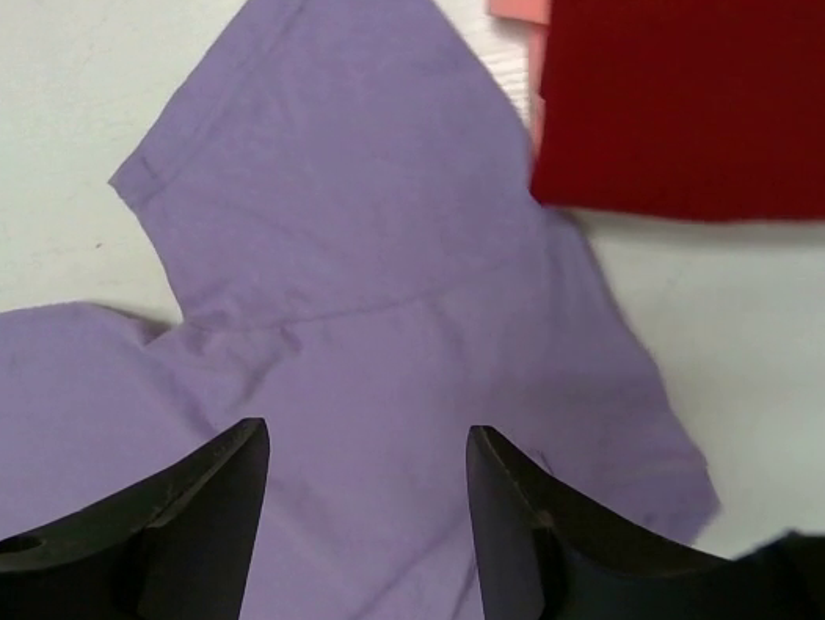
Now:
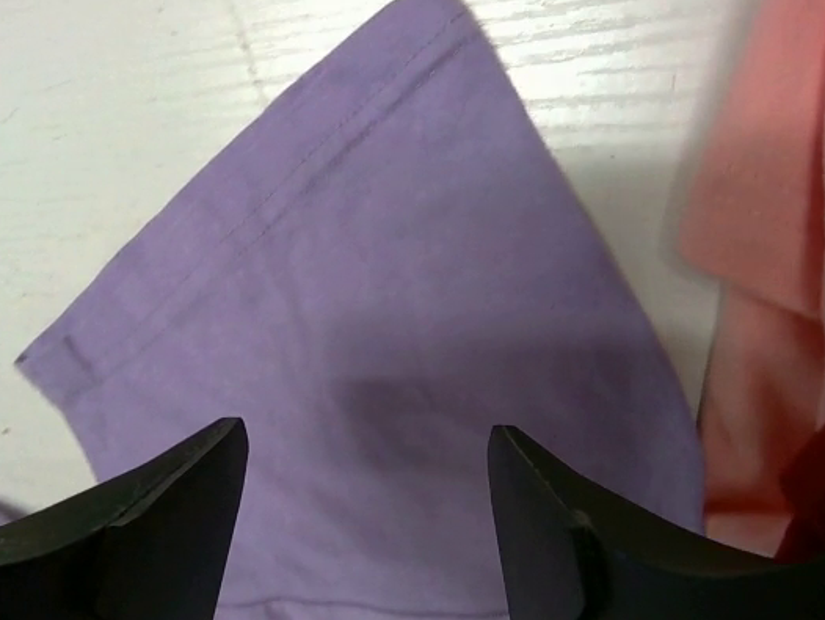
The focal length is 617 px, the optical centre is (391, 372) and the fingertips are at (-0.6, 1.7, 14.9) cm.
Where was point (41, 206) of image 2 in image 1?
[123, 76]
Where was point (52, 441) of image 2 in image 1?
[131, 241]
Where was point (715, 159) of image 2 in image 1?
out of view
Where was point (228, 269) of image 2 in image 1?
[241, 88]
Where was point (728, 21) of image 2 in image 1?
out of view
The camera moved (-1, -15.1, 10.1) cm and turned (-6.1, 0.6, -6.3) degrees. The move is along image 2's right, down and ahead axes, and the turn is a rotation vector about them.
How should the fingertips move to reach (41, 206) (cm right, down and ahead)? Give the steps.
In image 1: (123, 76)
Lens distortion: small
With the camera's turn undone = (123, 76) rotated by (6.1, -0.6, 6.3) degrees = (138, -42)
Disparity in y = -42 - 206 = -248 px
Pixels from centre = -42 - 372 = -414 px
Depth = (focal length * move down - pixels from centre * move ahead) / disparity = (617 * (-15.1) - (-414) * 10.1) / (-248) = (-9316.7 - (-4181.4)) / (-248) = -5135.3 / (-248) = 20.7 cm
Right of the camera ≈ -11.9 cm
Down from the camera ≈ -5.6 cm
Offset = (right, down, depth) - fingertips = (-11.9, -5.6, 20.7) - (-0.6, 1.7, 14.9) = (-11.3, -7.3, 5.8) cm
Would closing now pinch that exact spot? no
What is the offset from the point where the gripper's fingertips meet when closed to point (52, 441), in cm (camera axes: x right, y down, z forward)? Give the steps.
In image 1: (131, 241)
Lens distortion: small
With the camera's turn undone = (131, 241) rotated by (6.1, -0.6, 6.3) degrees = (135, 140)
Disparity in y = 140 - 441 = -301 px
Pixels from centre = 140 - 372 = -232 px
Depth = (focal length * move down - pixels from centre * move ahead) / disparity = (617 * (-15.1) - (-232) * 10.1) / (-301) = (-9316.7 - (-2343.2)) / (-301) = -6973.5 / (-301) = 23.2 cm
Right of the camera ≈ -12.9 cm
Down from the camera ≈ 2.7 cm
Offset = (right, down, depth) - fingertips = (-12.9, 2.7, 23.2) - (-0.6, 1.7, 14.9) = (-12.3, 1.0, 8.3) cm
Would closing now pinch that exact spot? no
